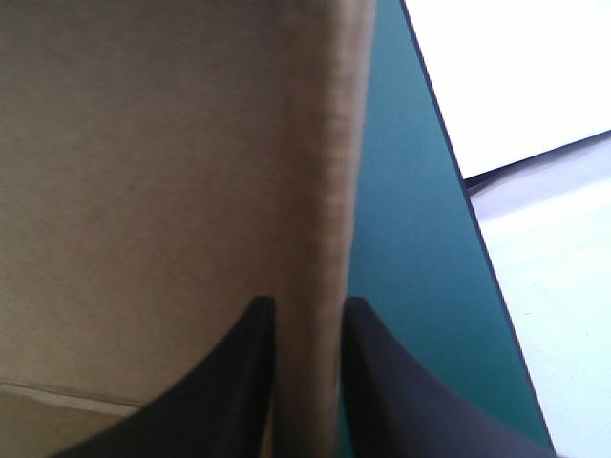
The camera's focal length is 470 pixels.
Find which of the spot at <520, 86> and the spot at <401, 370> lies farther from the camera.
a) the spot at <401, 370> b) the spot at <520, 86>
b)
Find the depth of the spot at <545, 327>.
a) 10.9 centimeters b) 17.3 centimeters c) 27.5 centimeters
c)
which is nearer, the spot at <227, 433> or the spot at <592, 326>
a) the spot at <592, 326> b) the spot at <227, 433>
b)
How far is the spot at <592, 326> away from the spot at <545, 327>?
2.6 centimeters
